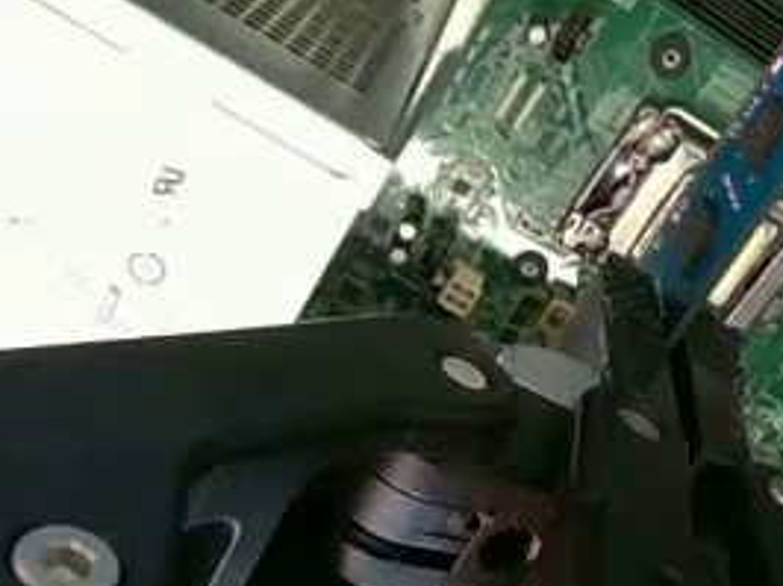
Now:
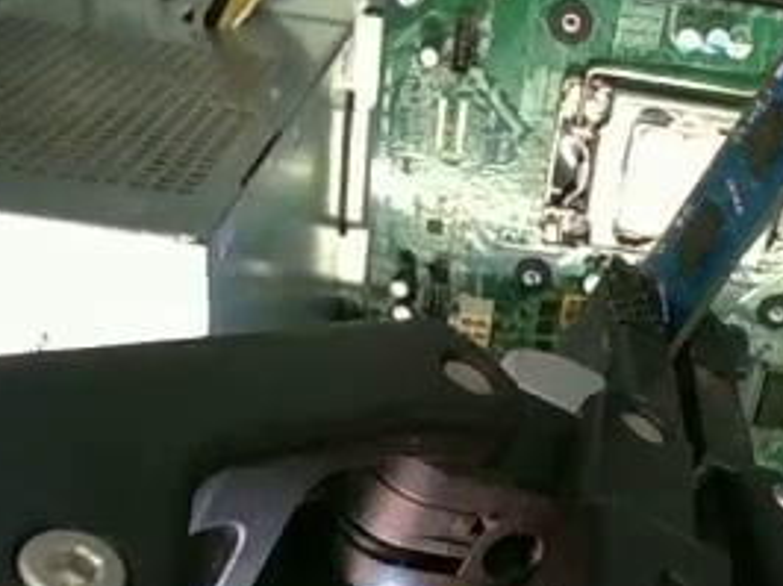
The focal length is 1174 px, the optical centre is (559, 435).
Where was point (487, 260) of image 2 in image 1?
[495, 236]
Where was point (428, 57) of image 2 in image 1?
[535, 34]
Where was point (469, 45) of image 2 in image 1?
[574, 39]
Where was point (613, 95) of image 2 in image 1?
[680, 139]
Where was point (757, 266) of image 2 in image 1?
hidden
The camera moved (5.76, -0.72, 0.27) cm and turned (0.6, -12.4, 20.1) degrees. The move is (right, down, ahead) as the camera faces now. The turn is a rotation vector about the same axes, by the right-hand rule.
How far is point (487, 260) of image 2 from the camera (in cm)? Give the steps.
Same point in image 1: (495, 236)
Lens distortion: small
Without the rotation = (495, 236) rotated by (-0.6, 12.4, -20.1) degrees = (682, 237)
Disparity in x = 682 - 487 = 195 px
Pixels from centre = 682 - 559 = 123 px
Depth = (focal length · move right - pixels from centre · move ahead) / disparity = (1174 · 5.76 - 123 · 0.27) / 195 = (6762.24 - 33.21) / 195 = 6729.03 / 195 = 34.5 cm
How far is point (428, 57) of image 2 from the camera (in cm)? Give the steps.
Same point in image 1: (535, 34)
Lens distortion: small
Without the rotation = (535, 34) rotated by (-0.6, 12.4, -20.1) degrees = (650, 34)
Disparity in x = 650 - 428 = 222 px
Pixels from centre = 650 - 559 = 91 px
Depth = (focal length · move right - pixels from centre · move ahead) / disparity = (1174 · 5.76 - 91 · 0.27) / 222 = (6762.24 - 24.57) / 222 = 6737.67 / 222 = 30.3 cm
